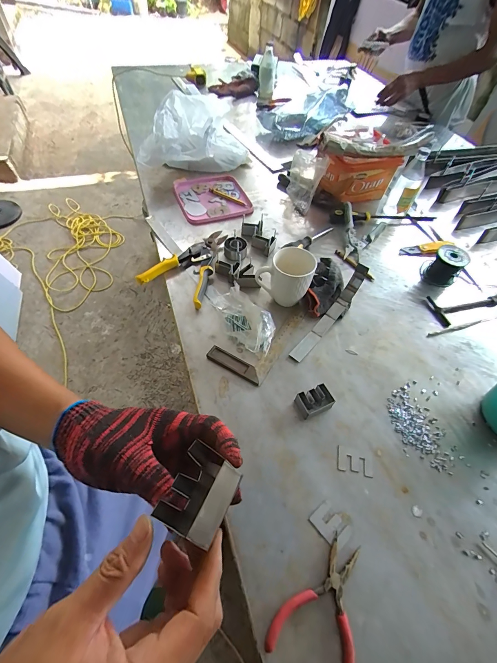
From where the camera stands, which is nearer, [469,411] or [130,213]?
[469,411]

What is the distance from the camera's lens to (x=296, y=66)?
162.0 cm

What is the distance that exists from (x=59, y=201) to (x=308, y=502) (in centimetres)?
233.8

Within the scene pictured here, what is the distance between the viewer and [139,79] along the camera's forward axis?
51.56 inches

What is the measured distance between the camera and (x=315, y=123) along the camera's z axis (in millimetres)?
1125

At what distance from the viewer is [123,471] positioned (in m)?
0.242

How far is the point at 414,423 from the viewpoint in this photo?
52.8 cm

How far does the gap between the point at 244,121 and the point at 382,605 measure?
4.813 feet

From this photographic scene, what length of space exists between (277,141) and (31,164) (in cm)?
207.3

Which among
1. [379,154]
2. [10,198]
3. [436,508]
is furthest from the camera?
[10,198]

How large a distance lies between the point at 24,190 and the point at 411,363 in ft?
8.263

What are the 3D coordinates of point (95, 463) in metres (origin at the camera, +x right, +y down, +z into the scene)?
(-0.122, 0.105, 0.248)

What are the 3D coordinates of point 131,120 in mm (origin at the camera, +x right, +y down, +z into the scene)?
(-516, -927, 1369)

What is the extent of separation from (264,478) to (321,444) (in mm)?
106

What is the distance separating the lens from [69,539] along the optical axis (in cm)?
34.8

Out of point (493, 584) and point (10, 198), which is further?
point (10, 198)

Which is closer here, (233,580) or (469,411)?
(469,411)

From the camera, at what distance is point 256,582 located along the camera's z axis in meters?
0.394

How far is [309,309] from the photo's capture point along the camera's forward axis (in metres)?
0.651

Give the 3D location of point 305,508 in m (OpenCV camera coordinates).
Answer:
(0.081, 0.252, 0.445)

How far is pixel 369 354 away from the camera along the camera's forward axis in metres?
0.608

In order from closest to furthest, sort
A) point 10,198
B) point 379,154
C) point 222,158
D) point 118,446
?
1. point 118,446
2. point 379,154
3. point 222,158
4. point 10,198

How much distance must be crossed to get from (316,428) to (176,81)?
150.3cm
